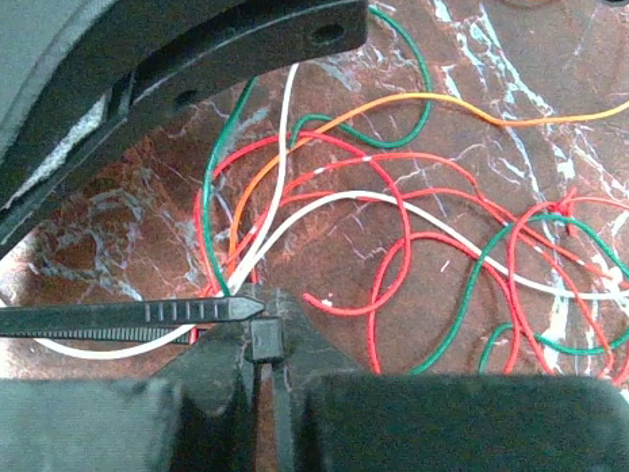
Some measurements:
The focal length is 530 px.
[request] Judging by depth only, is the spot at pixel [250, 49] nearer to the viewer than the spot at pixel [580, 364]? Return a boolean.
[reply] true
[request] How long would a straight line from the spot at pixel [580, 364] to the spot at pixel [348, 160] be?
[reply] 11.6 cm
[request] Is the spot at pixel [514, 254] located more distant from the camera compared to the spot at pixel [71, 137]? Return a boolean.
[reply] true
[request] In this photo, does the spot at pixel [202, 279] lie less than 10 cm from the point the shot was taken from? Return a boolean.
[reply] false
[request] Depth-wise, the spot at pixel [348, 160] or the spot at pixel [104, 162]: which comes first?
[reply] the spot at pixel [104, 162]
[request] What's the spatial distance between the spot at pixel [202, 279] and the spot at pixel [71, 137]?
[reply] 8.5 cm
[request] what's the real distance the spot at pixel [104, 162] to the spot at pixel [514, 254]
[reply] 15.9 cm
